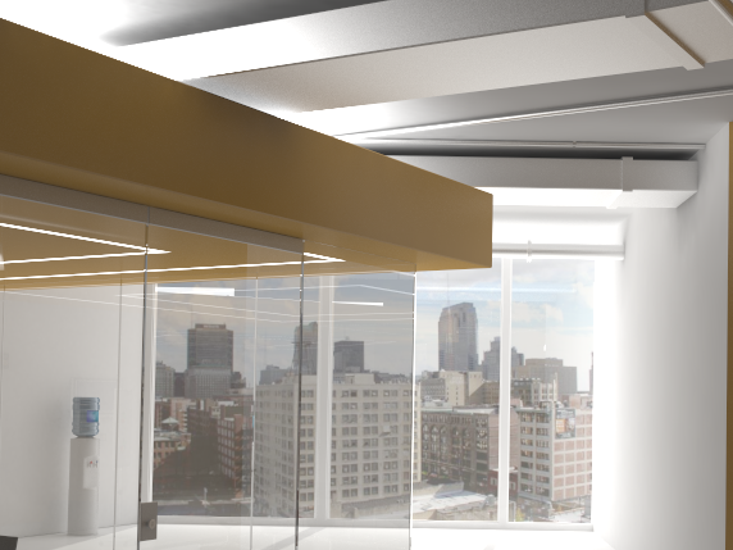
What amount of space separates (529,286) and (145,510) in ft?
36.9

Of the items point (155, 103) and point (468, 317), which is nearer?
point (155, 103)

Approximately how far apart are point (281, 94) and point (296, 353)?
2.21 m

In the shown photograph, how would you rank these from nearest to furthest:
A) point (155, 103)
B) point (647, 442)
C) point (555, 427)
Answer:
point (155, 103) < point (647, 442) < point (555, 427)

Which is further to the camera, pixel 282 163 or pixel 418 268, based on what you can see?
pixel 418 268

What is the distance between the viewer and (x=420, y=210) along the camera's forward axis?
9.66 metres

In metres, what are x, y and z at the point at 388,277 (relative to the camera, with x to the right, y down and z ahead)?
(0.20, 0.03, 10.12)

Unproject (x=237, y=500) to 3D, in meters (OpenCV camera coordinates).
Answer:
(-0.94, 1.65, 8.28)

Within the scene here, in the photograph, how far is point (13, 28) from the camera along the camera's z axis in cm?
620

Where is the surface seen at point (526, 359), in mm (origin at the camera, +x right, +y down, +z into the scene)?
(2517, 1332, 17773)

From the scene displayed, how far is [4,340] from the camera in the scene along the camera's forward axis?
6653 millimetres

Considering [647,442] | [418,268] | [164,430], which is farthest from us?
[647,442]

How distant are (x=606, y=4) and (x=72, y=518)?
14.2 feet

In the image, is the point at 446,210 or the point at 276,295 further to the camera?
the point at 446,210

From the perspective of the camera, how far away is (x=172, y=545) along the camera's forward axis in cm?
770

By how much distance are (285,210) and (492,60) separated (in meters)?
2.05

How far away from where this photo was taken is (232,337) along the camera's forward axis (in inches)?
328

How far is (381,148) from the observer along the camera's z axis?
1134 centimetres

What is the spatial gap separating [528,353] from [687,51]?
38.5ft

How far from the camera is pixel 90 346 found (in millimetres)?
7193

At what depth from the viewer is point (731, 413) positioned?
31.5 ft

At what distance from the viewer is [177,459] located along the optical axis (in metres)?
7.79

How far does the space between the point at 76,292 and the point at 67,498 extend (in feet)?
4.13
